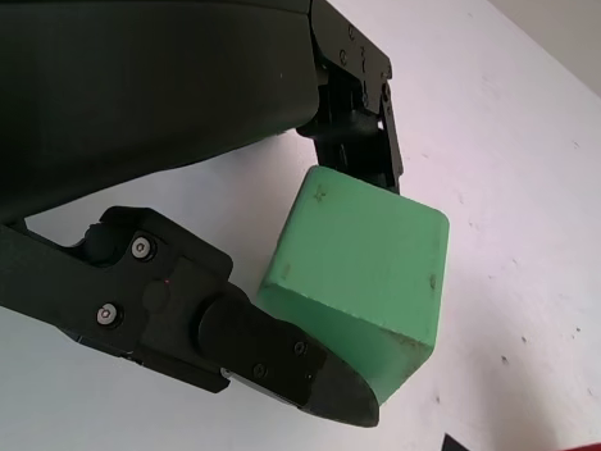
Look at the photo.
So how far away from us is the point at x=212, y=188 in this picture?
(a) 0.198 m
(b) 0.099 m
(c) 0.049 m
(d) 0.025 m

(a)

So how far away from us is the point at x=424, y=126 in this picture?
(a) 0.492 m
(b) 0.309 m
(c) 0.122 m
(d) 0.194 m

(b)

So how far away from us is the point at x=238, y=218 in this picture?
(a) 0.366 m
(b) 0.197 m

(b)

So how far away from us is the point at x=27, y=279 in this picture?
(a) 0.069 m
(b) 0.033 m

(a)

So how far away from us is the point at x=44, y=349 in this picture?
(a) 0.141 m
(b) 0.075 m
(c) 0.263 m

(a)

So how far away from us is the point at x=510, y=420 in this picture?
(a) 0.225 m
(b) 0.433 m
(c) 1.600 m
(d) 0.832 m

(a)

